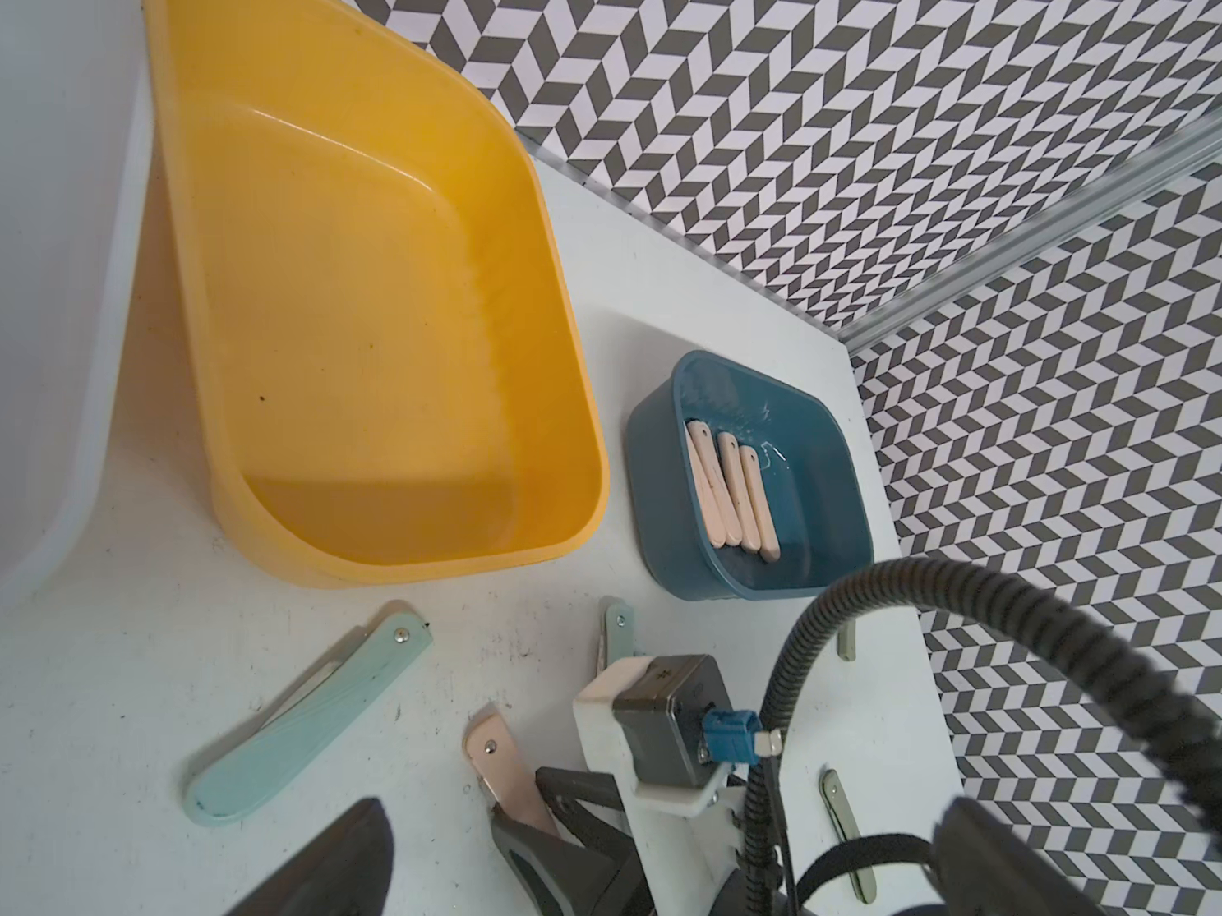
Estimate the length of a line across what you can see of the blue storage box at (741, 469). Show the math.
Physical size ≈ 19.7 cm
Opposite edges: (722, 358), (765, 598)
Size in pixels = sqrt((765 - 722)^2 + (598 - 358)^2) = 244 px
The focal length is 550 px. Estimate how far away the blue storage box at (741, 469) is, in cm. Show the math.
Depth = focal length * physical size / size in pixels = 550 * 19.7 / 244 = 44.4 cm
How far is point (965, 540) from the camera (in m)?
0.734
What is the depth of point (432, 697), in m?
0.264
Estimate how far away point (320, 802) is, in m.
0.221
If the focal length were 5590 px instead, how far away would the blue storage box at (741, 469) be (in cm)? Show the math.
Depth = focal length * physical size / size in pixels = 5590 * 19.7 / 244 = 451.3 cm
